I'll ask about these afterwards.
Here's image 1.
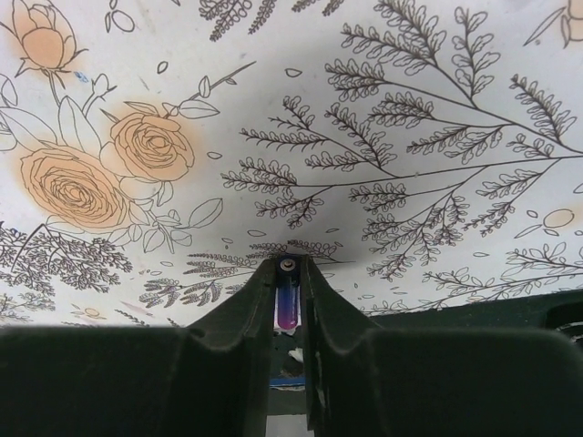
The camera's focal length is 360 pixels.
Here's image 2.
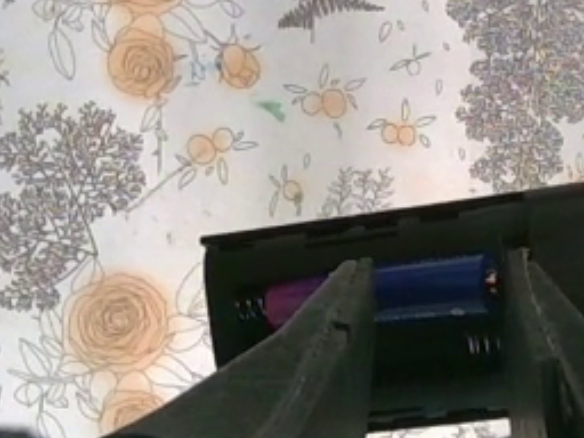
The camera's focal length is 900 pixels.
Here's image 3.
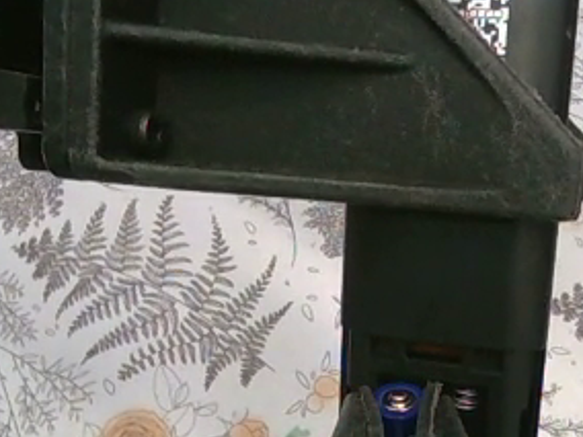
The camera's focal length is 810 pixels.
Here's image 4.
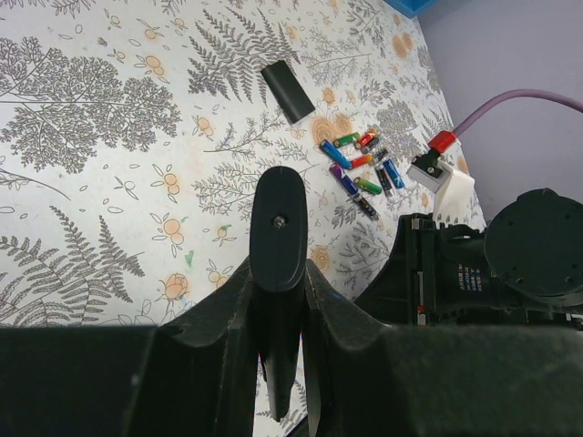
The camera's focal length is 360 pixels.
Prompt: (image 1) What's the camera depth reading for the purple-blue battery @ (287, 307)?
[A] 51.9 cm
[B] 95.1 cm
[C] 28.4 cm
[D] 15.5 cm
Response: D

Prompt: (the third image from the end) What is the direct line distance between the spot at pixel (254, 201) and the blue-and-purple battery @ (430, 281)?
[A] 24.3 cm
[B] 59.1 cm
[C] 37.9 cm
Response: A

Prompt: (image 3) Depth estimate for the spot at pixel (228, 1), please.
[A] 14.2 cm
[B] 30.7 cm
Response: A

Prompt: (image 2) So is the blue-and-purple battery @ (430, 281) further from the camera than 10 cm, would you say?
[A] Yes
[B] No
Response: A

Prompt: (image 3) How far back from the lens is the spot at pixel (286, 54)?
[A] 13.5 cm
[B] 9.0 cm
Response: A

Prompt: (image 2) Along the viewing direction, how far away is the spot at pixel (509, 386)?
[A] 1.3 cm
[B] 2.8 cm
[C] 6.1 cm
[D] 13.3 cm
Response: D

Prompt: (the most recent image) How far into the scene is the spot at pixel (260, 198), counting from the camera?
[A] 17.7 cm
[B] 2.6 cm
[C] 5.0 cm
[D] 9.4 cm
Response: D

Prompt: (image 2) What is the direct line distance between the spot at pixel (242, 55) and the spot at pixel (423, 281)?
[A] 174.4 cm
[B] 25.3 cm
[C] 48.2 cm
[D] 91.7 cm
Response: B

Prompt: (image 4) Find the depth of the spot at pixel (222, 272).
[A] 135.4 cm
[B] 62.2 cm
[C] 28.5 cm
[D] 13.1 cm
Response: C

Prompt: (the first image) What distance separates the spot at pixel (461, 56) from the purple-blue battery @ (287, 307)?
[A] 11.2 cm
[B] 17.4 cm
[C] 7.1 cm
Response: A

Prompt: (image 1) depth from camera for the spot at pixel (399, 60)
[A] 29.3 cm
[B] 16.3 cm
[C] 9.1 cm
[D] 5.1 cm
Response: C

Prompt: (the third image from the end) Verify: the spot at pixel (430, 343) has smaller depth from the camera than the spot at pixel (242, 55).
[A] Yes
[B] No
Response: A

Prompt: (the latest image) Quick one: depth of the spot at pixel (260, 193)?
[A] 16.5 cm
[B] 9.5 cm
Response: B

